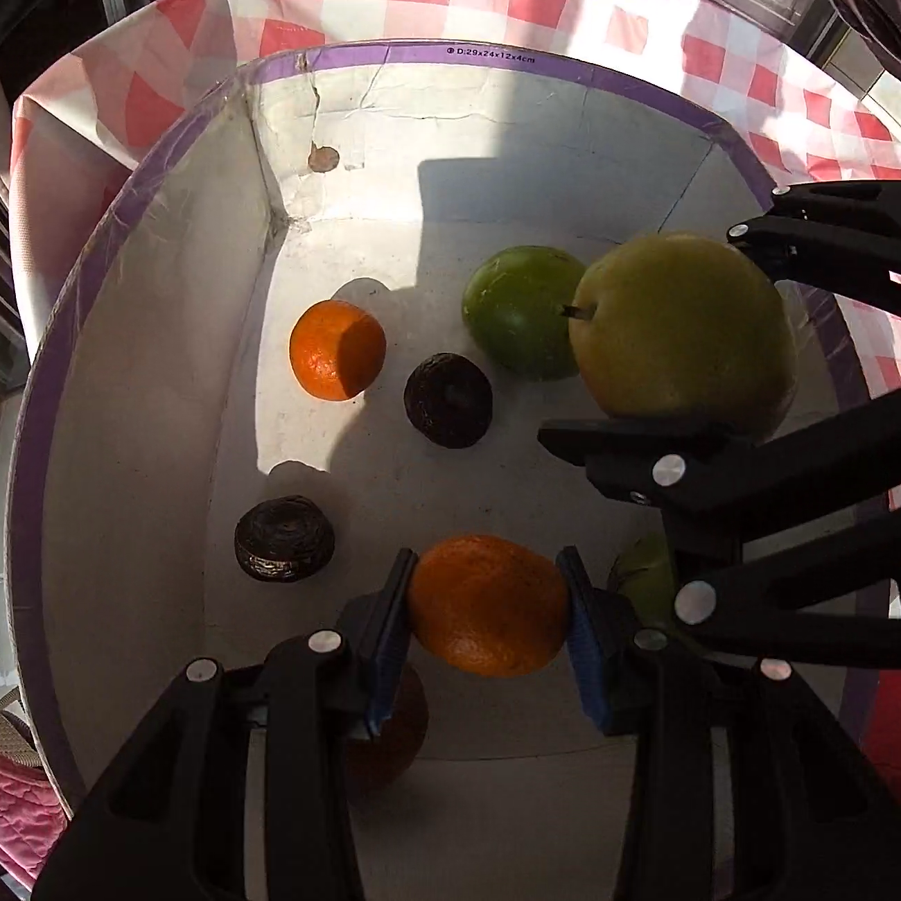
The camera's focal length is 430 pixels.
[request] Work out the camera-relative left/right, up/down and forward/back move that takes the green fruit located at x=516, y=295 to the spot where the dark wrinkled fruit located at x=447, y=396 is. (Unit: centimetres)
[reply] 2.8 cm left / 3.9 cm down / 1.5 cm forward
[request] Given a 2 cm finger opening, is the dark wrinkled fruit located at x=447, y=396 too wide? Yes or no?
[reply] Yes
